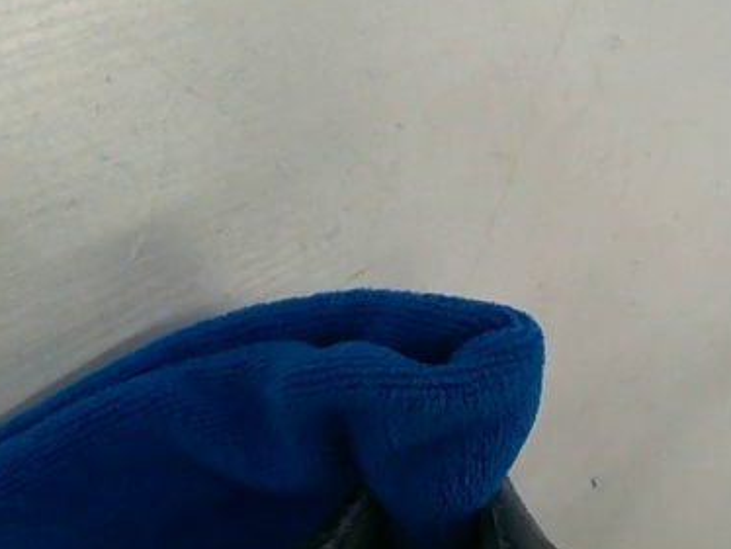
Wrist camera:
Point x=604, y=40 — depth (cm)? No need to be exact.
24 centimeters or so.

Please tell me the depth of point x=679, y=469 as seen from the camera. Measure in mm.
283 millimeters.

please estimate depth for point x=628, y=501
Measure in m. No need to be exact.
Somewhere near 0.27 meters.

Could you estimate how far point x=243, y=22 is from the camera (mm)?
Around 174 millimeters.

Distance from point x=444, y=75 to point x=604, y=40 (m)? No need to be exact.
The distance is about 0.07 meters.

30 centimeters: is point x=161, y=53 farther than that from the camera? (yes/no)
No.

